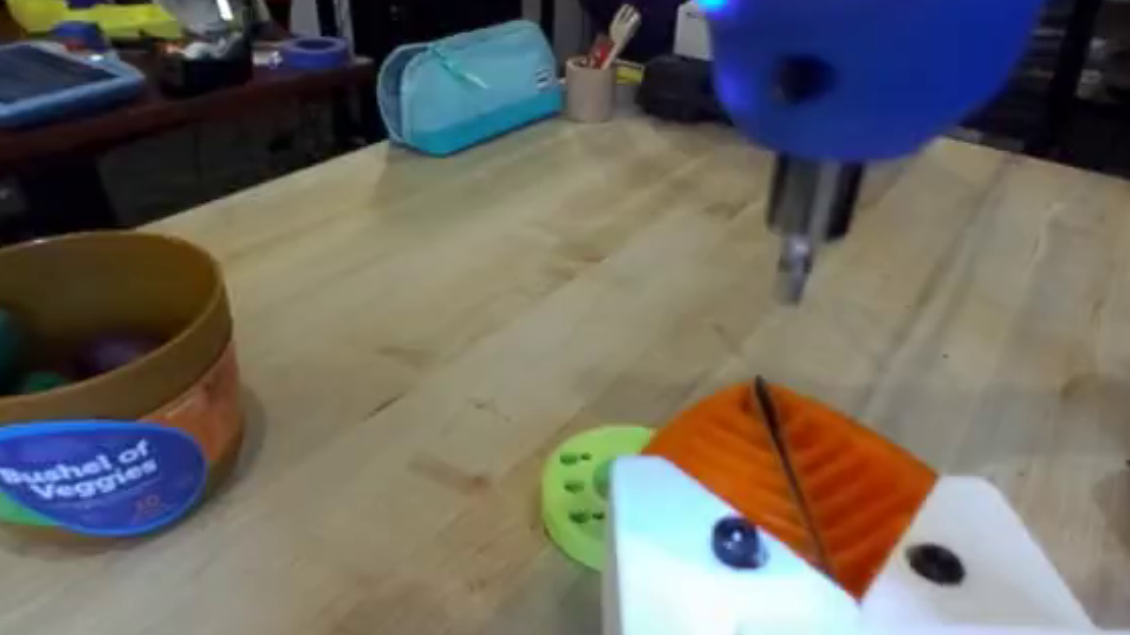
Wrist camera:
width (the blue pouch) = 4 inches
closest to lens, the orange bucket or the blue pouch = the orange bucket
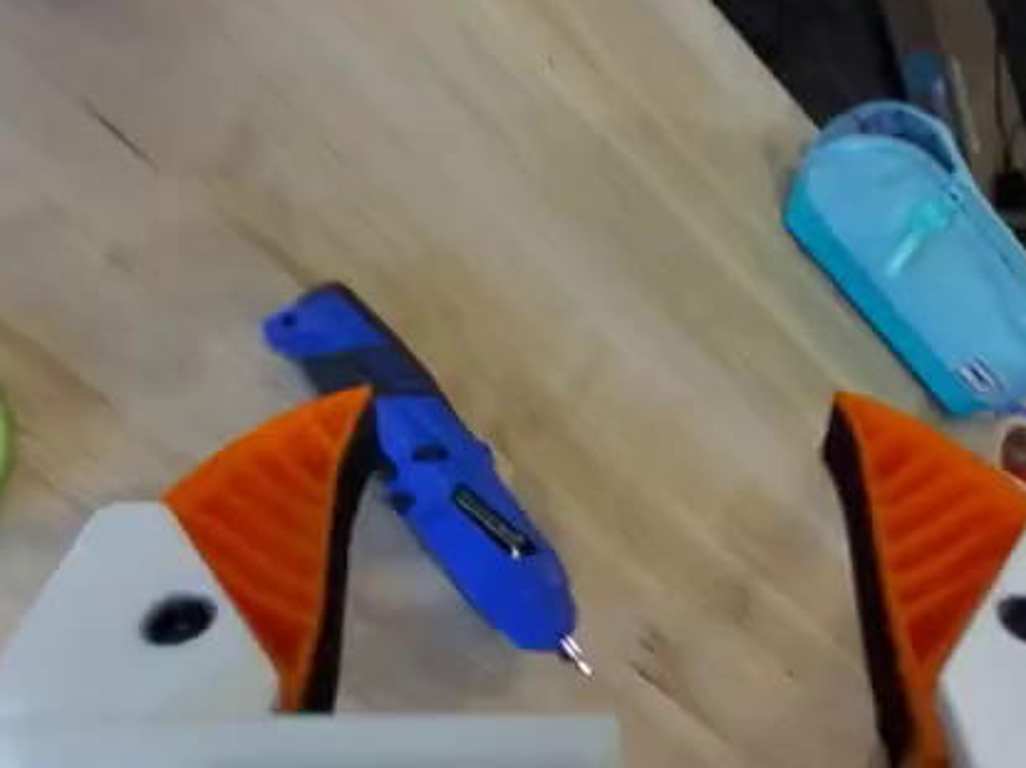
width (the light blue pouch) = 4 inches
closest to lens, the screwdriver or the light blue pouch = the screwdriver
